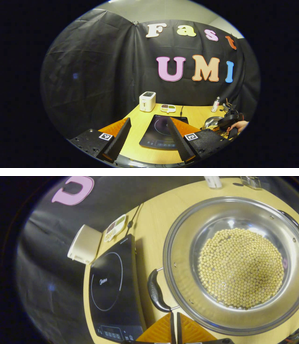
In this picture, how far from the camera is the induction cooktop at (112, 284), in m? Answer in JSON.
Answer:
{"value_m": 0.285}
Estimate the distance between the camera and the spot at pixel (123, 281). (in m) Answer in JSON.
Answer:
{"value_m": 0.260}
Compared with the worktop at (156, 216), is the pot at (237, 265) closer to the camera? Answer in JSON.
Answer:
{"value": true}
